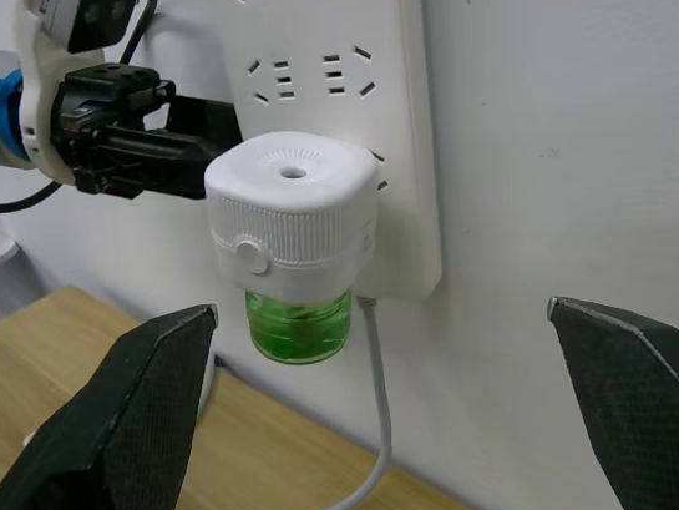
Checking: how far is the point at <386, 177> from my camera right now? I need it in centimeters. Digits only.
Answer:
19.6
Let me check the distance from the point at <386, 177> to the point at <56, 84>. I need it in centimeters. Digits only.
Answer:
15.7
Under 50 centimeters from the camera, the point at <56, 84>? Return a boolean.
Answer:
True
